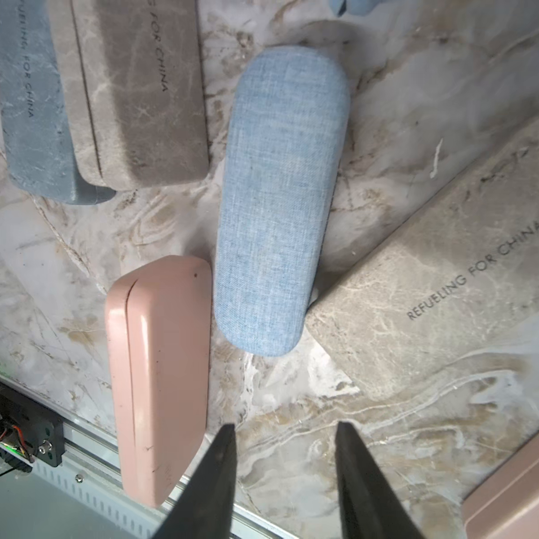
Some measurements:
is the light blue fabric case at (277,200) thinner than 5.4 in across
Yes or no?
Yes.
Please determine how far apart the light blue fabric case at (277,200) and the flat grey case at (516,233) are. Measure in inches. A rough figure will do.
~4 in.
